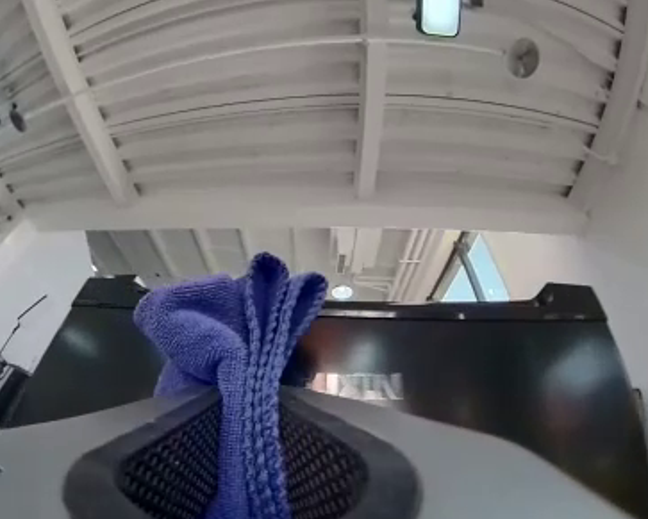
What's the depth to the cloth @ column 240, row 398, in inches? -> 3.3
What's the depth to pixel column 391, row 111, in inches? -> 64.1
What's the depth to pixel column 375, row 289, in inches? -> 250.5
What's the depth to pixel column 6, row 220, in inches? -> 66.7
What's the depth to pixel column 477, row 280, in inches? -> 165.3
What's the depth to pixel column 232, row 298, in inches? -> 4.0
